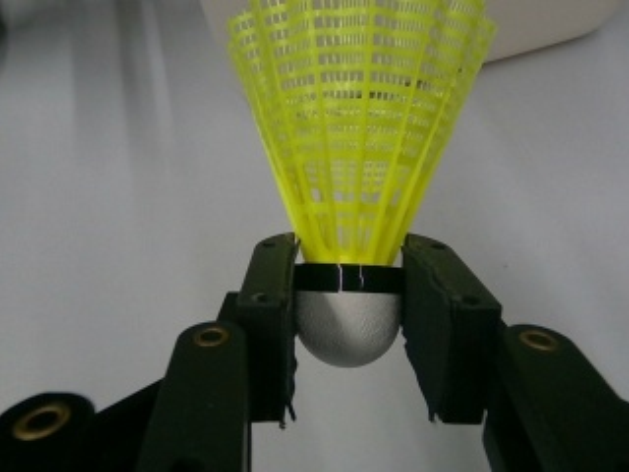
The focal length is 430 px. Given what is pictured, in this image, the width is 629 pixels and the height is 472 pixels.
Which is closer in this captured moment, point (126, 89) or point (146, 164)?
point (146, 164)

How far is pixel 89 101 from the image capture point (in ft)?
0.914

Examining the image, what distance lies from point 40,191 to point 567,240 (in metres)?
0.289

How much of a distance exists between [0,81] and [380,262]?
1.091ft

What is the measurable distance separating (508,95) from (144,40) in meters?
0.249

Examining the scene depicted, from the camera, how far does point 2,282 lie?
0.221 meters

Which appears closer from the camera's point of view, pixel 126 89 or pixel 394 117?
pixel 394 117

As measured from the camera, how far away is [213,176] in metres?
0.244

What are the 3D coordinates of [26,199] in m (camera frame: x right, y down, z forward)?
(-0.168, -0.021, 0.245)

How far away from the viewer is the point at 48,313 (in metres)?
0.211

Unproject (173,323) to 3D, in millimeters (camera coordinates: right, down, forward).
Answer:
(-68, 42, 205)

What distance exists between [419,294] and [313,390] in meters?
0.120

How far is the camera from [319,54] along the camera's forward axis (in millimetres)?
71

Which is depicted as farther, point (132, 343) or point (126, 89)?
point (126, 89)

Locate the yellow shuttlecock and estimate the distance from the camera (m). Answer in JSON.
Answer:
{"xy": [360, 126], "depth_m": 0.073}

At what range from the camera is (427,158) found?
0.256 ft

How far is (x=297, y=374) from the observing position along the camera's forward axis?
0.623 feet

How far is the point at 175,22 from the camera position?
0.310 metres
